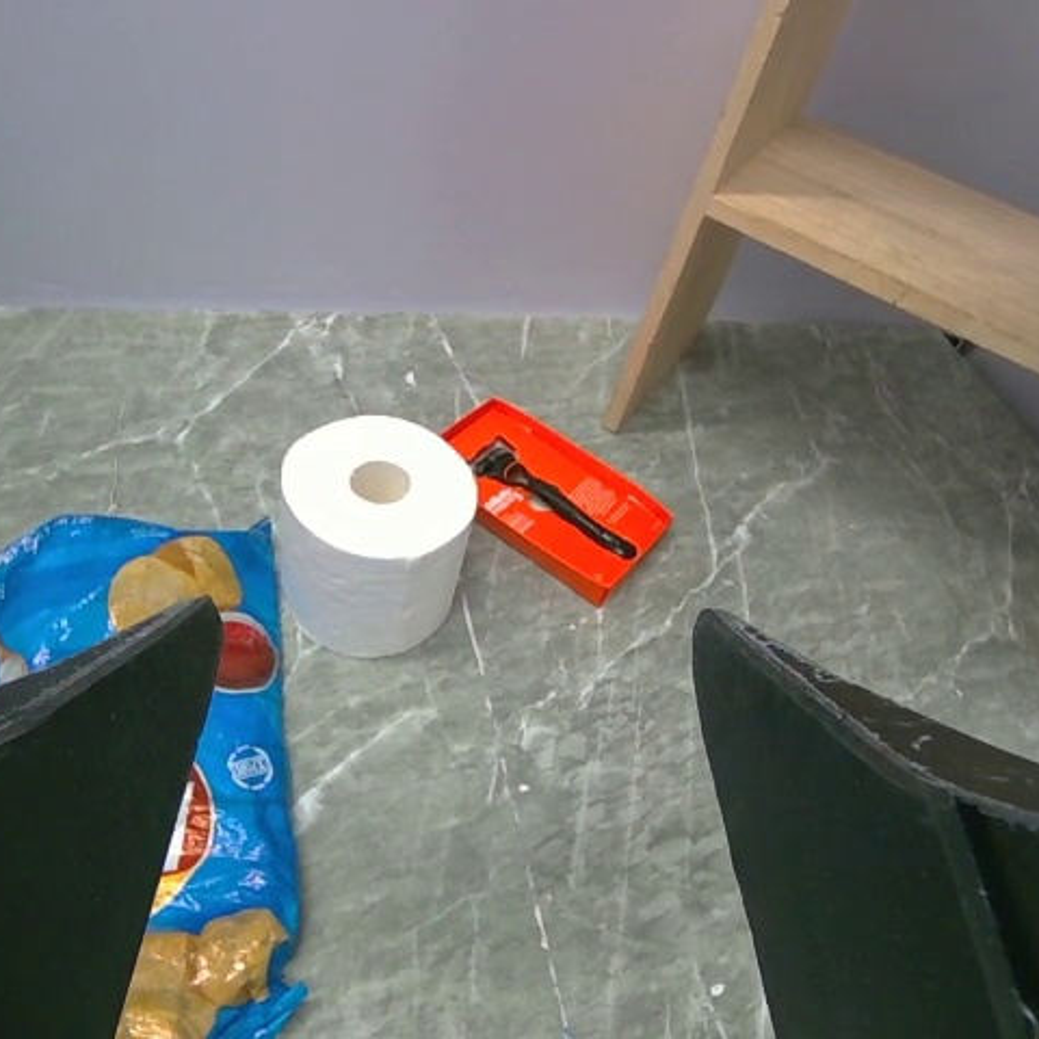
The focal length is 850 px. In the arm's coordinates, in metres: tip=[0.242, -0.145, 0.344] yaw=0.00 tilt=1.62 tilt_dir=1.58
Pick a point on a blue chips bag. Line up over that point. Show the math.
Blue chips bag: at (79, 579)
Where the gripper would land: (327, 1037)
Error right in the picture ≈ -0.169 m
Error up in the picture ≈ 0.203 m
Picture right, in the arm's axes = (cos(yaw), sin(yaw)) = (cos(0.00), sin(0.00)) = (1.000, 0.000)
Picture up, in the arm's axes = (-sin(yaw), cos(yaw)) = (0.000, 1.000)
Move = error right × picture right + error up × picture up = -0.169 × (1.000, 0.000) + 0.203 × (0.000, 1.000) = (-0.169, 0.203) m
Target = tip + move = (0.242, -0.145) + (-0.169, 0.203) = (0.073, 0.058) m
Distance to move = √((-0.169)² + 0.203²) = 0.264 m
Lined up before moving (within 0.02 m)? 0.264 ≥ 0.02, so no
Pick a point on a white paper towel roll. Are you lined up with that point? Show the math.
White paper towel roll: at (375, 514)
Where the gripper would land: (327, 1037)
Error right in the picture ≈ -0.013 m (measured parallel to the ground, though from here the point appears right of the landing spot)
Error up in the picture ≈ 0.232 m
Picture right, in the arm's axes = (cos(yaw), sin(yaw)) = (cos(0.00), sin(0.00)) = (1.000, 0.000)
Picture up, in the arm's axes = (-sin(yaw), cos(yaw)) = (0.000, 1.000)
Move = error right × picture right + error up × picture up = -0.013 × (1.000, 0.000) + 0.232 × (0.000, 1.000) = (-0.013, 0.232) m
Target = tip + move = (0.242, -0.145) + (-0.013, 0.232) = (0.229, 0.087) m
Distance to move = √((-0.013)² + 0.232²) = 0.232 m
Lined up (within 0.02 m)? 0.232 ≥ 0.02, so no
